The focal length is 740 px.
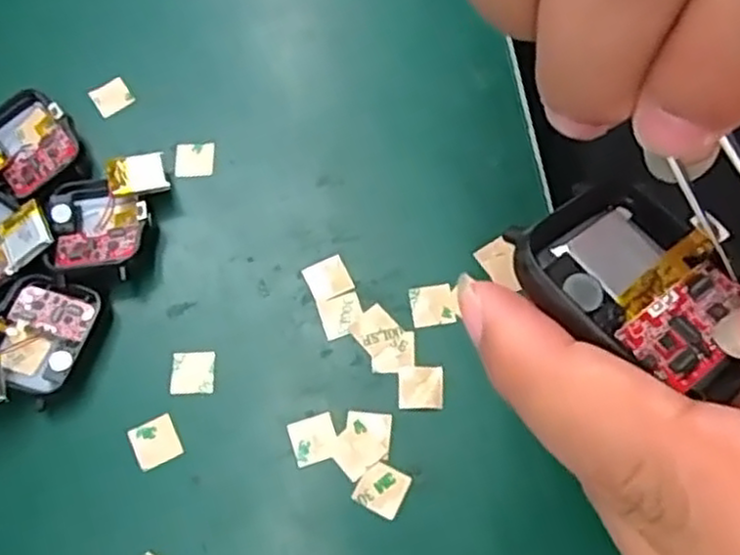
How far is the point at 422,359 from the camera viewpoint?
262 millimetres

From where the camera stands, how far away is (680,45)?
0.112 metres

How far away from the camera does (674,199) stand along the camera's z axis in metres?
0.143

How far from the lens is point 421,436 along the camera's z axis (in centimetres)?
25.1

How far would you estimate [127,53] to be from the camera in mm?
323

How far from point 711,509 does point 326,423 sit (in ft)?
0.541

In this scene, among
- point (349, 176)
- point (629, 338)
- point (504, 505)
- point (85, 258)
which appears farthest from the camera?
point (349, 176)

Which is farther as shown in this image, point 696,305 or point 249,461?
point 249,461

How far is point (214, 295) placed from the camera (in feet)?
0.901

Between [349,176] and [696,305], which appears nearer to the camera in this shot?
[696,305]

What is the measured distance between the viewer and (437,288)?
27.3 cm

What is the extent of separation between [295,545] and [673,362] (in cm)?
15.3

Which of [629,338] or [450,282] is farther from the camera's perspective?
[450,282]

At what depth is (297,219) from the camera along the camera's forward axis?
0.285 m

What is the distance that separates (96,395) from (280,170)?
111 mm

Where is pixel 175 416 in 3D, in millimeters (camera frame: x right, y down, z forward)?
(-68, 49, 256)

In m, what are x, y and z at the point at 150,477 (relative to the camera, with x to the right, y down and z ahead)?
(-0.075, 0.068, 0.248)

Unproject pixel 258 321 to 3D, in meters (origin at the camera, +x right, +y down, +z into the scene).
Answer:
(-0.041, 0.016, 0.270)

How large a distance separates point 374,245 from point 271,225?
0.041 metres

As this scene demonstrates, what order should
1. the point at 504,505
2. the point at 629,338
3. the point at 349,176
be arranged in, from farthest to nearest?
1. the point at 349,176
2. the point at 504,505
3. the point at 629,338

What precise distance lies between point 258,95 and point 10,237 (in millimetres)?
116

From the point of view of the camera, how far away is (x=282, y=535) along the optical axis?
240mm

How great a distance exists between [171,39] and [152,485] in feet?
0.645
